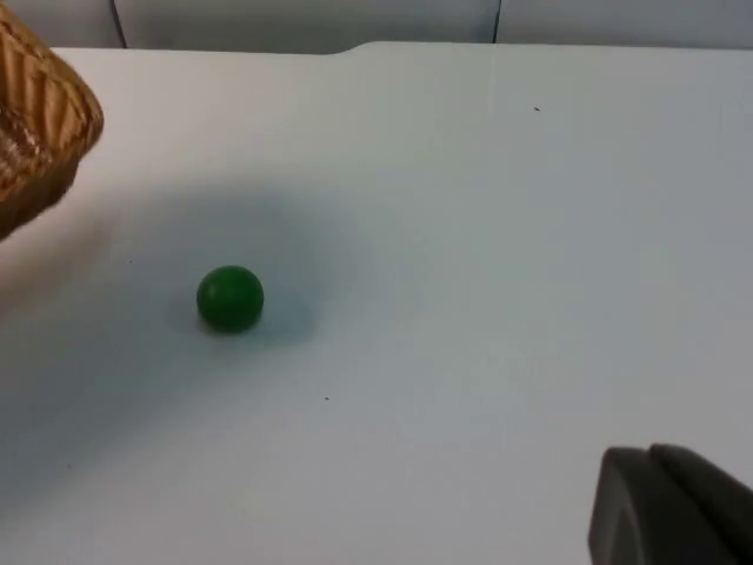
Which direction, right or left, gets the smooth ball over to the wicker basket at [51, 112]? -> left
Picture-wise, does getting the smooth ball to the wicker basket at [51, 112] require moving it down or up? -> up
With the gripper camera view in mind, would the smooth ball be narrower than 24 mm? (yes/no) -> no
